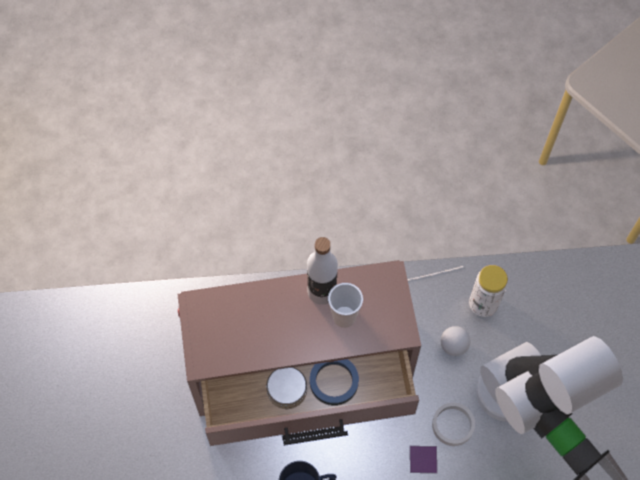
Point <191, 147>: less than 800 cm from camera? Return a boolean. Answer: True
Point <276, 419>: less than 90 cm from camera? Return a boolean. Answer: False
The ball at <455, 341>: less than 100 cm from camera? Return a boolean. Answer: False
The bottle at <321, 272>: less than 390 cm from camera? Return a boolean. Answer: True
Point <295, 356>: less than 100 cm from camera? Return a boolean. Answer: False
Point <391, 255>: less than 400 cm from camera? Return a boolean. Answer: True
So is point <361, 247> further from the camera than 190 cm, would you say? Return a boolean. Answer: True
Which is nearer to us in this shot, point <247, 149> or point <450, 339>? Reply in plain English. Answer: Between point <247, 149> and point <450, 339>, the one more in the foreground is point <450, 339>.
